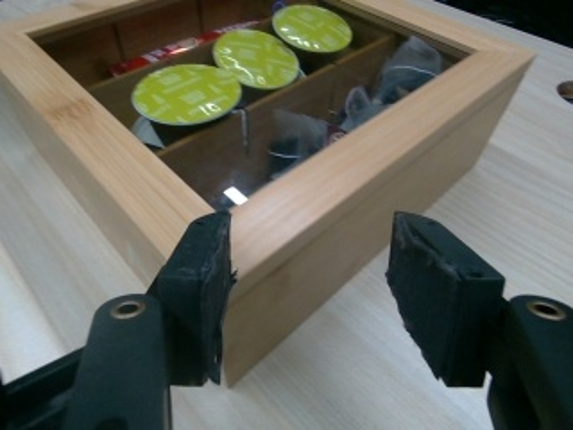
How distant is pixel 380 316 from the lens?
207mm

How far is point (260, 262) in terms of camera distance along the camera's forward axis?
124mm

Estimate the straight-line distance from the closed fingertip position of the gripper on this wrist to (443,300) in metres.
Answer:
0.046

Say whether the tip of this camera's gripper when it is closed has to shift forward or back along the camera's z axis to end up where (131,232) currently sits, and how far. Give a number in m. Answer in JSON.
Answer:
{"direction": "forward", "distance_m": 0.034}

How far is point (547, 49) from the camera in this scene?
0.411m

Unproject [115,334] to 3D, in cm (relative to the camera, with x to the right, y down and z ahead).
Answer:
(-2.7, 1.9, 6.0)

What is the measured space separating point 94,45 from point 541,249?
314 mm

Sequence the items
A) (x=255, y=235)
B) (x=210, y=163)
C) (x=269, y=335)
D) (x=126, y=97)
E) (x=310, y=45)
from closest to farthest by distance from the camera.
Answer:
(x=255, y=235), (x=269, y=335), (x=210, y=163), (x=126, y=97), (x=310, y=45)

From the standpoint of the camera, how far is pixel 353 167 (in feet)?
0.504

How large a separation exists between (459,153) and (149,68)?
0.187 m

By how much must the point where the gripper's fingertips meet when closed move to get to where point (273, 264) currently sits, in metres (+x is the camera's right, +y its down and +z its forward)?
(-0.011, 0.010, 0.018)

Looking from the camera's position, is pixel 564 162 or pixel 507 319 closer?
pixel 507 319

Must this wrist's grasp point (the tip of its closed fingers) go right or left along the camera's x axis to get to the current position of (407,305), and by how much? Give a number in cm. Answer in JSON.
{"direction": "right", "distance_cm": 2.2}

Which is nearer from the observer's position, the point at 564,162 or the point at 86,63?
the point at 86,63

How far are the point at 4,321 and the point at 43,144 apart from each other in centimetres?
10.3

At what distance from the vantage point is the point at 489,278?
0.068 meters

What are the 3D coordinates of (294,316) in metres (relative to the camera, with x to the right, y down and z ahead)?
(0.004, 0.048, 0.185)

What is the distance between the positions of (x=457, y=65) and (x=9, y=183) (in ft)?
0.953

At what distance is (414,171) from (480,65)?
0.075 m

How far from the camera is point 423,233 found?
0.086 metres

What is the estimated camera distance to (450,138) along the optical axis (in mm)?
201

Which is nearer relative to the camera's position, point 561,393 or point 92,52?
point 561,393

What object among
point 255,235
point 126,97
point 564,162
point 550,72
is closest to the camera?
point 255,235

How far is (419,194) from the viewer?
0.223 m

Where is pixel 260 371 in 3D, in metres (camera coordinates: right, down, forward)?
(-0.013, 0.075, 0.186)

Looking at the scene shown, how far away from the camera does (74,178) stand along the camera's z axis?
0.197 m

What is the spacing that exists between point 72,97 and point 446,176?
0.695 feet
